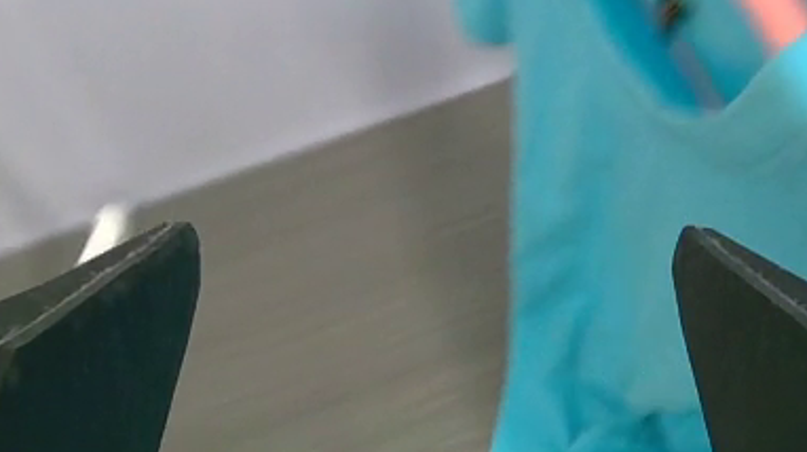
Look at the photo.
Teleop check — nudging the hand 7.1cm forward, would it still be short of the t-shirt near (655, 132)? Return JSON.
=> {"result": true}
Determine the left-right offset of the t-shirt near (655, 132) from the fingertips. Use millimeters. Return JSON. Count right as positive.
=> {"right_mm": 81}
